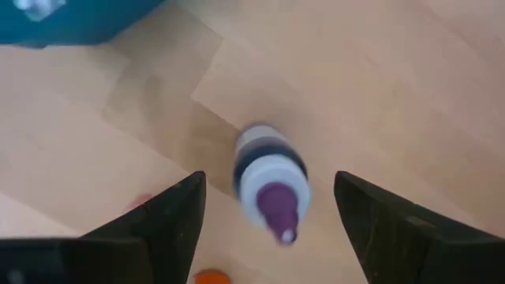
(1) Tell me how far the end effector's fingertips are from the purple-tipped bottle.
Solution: 11 mm
